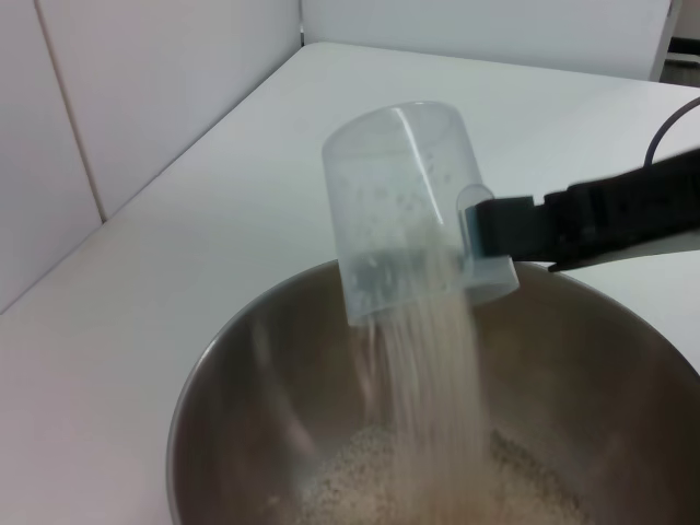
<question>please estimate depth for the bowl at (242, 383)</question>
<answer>0.311 m.</answer>
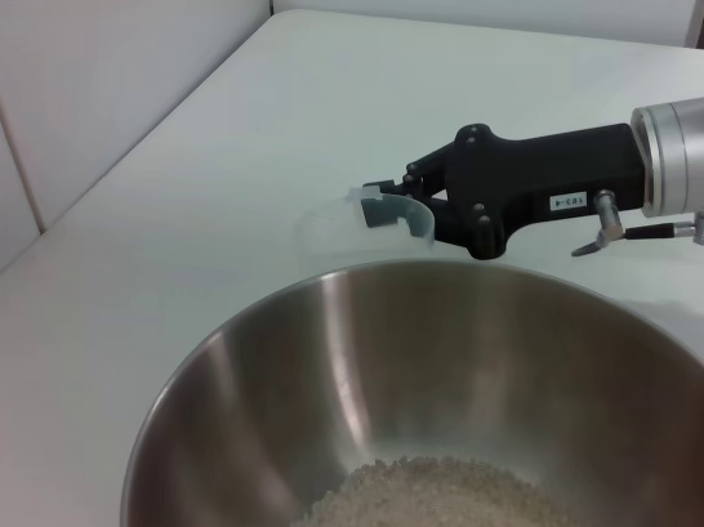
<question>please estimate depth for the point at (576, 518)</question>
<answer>0.339 m.</answer>
